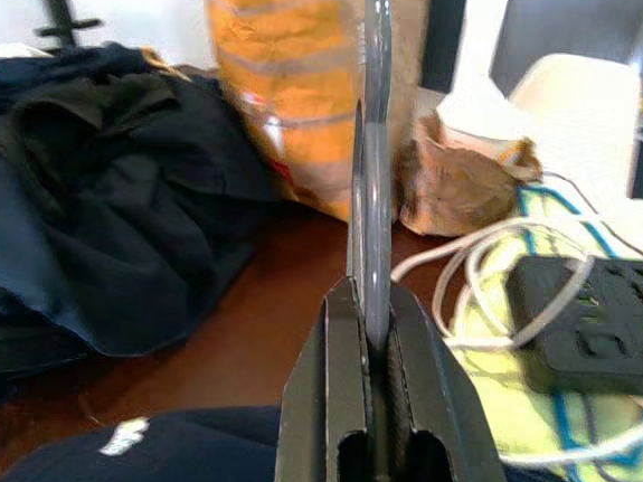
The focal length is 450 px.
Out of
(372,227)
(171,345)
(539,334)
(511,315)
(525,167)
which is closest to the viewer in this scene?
(372,227)

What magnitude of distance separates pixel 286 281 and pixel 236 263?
0.172 ft

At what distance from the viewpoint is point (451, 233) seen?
0.465m

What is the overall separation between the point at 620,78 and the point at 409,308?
1.050 m

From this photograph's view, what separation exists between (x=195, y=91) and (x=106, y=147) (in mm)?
101

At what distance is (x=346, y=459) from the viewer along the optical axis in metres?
0.065

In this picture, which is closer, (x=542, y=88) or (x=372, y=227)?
(x=372, y=227)

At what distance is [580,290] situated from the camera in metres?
0.299

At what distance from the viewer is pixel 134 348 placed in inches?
13.08

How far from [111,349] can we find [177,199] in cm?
12.7

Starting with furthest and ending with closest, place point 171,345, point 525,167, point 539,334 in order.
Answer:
point 525,167 → point 171,345 → point 539,334

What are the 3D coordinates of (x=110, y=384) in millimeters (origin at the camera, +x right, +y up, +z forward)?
(-153, -104, 331)

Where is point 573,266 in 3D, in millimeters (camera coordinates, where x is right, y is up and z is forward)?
(177, -18, 310)

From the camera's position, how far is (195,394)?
0.325 m

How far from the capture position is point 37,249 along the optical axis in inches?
10.83

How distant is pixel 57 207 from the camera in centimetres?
31.2

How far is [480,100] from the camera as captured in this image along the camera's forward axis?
431 millimetres

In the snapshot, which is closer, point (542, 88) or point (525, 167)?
point (525, 167)

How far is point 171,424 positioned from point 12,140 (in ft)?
0.700

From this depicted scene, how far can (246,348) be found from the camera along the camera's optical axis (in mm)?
356

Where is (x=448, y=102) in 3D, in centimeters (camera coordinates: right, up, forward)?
(12.8, 13.9, 44.2)

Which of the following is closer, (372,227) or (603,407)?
(372,227)

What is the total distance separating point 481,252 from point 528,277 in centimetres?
10.9
